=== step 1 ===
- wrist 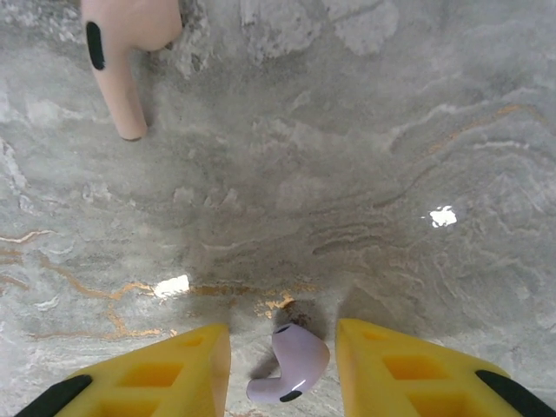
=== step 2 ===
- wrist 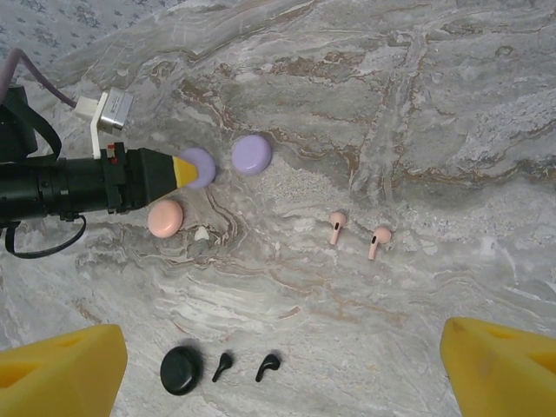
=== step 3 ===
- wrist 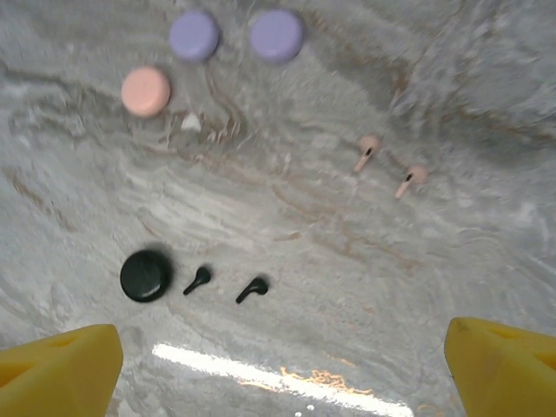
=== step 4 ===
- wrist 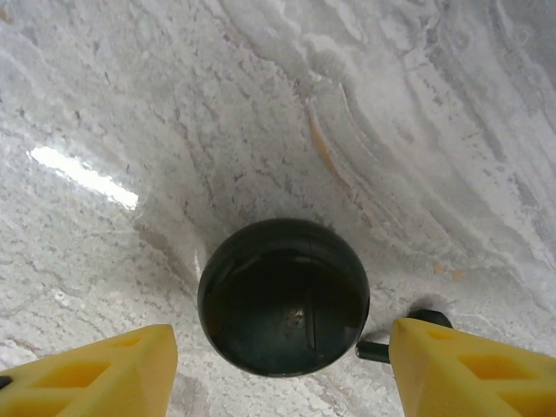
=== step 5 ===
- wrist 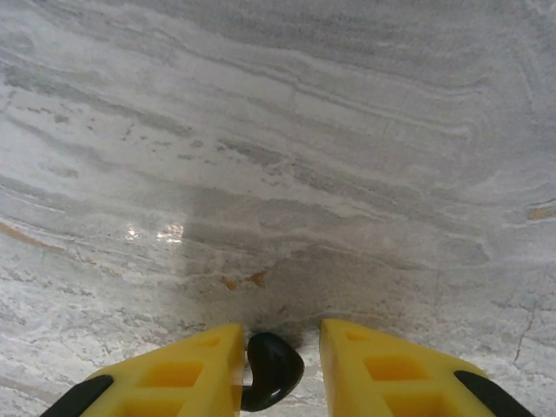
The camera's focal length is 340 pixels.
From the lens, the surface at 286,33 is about 0.065m away.
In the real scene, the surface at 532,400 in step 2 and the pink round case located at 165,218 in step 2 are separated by 0.408m, point to point.
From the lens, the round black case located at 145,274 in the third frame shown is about 0.307m away.
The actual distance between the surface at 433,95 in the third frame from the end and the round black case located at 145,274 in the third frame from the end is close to 0.300m.
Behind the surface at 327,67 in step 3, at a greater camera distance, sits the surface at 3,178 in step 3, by 0.061m.
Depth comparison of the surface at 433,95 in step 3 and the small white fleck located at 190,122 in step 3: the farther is the small white fleck located at 190,122 in step 3.
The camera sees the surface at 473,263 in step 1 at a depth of 0.085m.
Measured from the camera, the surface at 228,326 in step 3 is 0.304m away.
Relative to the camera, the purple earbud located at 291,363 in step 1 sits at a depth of 0.087m.
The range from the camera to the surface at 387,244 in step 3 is 0.284m.
